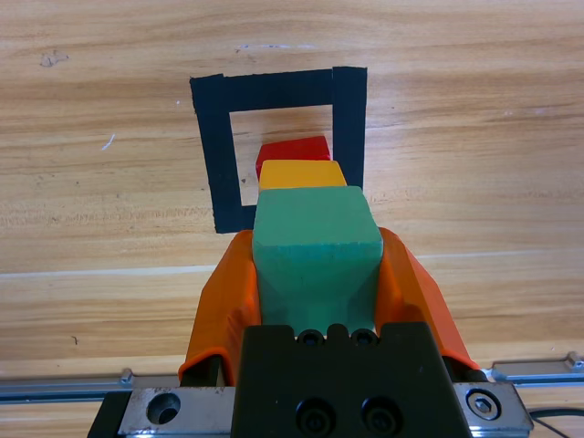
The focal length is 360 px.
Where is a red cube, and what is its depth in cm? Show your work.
Position in the image: (292, 148)
Edge pixels: (255, 163), (326, 143)
Apparent span = sqrt((326 - 255)**2 + (163 - 143)**2) = 74 px
True span ~ 4.5 cm
Depth = focal length * true span / apparent span = 360 * 4.5 / 74 = 21.9 cm
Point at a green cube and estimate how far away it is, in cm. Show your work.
Position in the image: (315, 242)
Edge pixels: (255, 263), (381, 257)
Apparent span = sqrt((381 - 255)**2 + (263 - 257)**2) = 126 px
True span ~ 3.9 cm
Depth = focal length * true span / apparent span = 360 * 3.9 / 126 = 11.1 cm
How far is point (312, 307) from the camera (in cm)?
12.0
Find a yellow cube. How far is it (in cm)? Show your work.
Position in the image: (303, 173)
Edge pixels: (259, 176), (340, 169)
Apparent span = sqrt((340 - 259)**2 + (176 - 169)**2) = 81 px
True span ~ 3.8 cm
Depth = focal length * true span / apparent span = 360 * 3.8 / 81 = 16.9 cm
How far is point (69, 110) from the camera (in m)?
0.217
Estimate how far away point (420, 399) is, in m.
0.063
